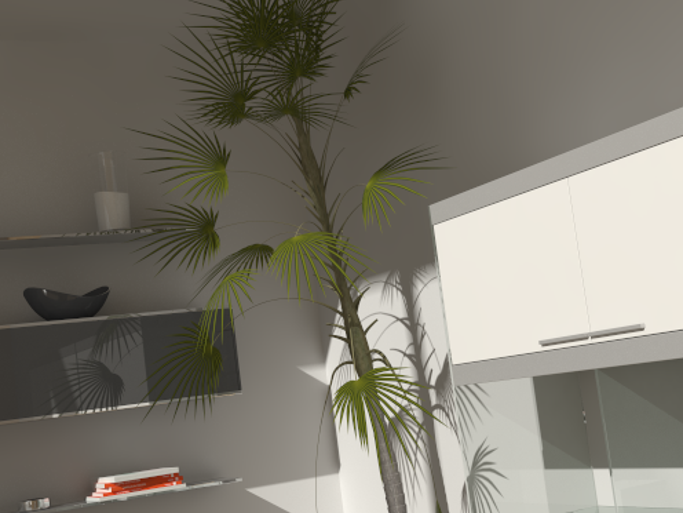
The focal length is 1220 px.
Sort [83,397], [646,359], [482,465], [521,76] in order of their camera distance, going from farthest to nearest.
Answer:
[83,397]
[521,76]
[482,465]
[646,359]

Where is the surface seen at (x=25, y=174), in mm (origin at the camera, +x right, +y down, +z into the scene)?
(-1112, -290, 4391)

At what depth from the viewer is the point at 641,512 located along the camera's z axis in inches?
102

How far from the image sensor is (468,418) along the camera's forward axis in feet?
10.3

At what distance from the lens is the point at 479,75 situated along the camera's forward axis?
3.65 meters

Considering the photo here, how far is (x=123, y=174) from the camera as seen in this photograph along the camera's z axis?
438 cm

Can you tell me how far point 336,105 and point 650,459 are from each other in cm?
227

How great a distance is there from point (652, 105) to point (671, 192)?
68 centimetres

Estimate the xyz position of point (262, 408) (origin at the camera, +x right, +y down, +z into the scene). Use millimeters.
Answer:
(-295, 572, 4631)

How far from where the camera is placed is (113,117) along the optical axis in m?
4.56

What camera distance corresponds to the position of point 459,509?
12.9 ft

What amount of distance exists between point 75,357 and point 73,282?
42cm

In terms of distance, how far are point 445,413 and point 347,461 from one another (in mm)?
793

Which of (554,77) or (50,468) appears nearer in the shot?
(554,77)

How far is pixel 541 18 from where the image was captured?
336 centimetres

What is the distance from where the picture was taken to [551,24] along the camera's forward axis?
3.32 metres

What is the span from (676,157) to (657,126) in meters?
0.08

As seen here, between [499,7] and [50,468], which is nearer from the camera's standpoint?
[499,7]

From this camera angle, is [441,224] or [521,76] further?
[521,76]

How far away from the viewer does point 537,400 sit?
3238mm

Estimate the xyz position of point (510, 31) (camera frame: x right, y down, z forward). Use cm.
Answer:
(49, -65, 350)

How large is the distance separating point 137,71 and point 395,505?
194 cm

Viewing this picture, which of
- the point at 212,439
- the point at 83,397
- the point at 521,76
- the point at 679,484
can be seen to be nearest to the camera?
the point at 679,484
